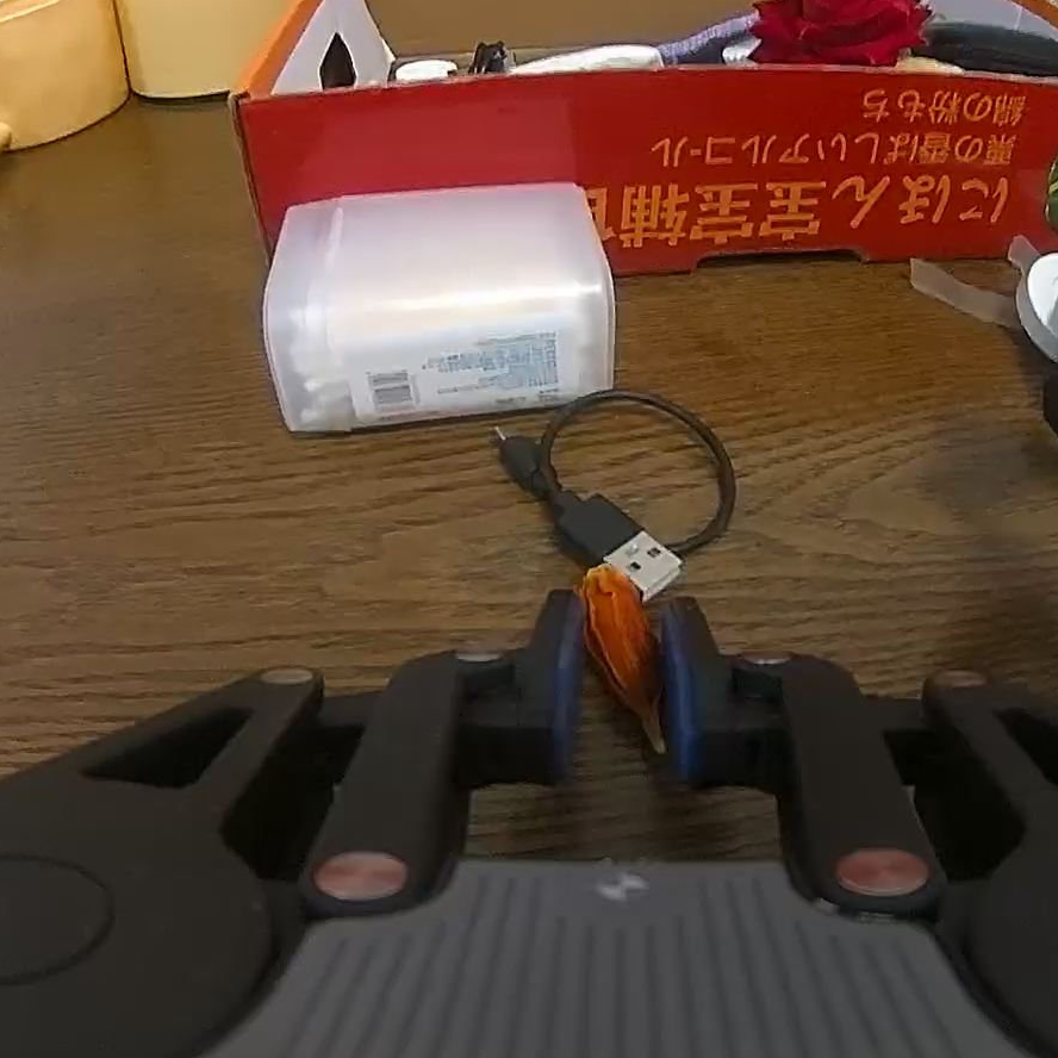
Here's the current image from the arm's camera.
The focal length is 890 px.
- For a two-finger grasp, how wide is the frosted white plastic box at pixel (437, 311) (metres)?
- ~0.083 m
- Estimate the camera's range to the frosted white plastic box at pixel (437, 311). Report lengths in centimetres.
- ~20.1 cm
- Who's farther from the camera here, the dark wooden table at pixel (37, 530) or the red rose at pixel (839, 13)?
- The red rose
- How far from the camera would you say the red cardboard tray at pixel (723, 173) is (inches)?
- ~10.0 in
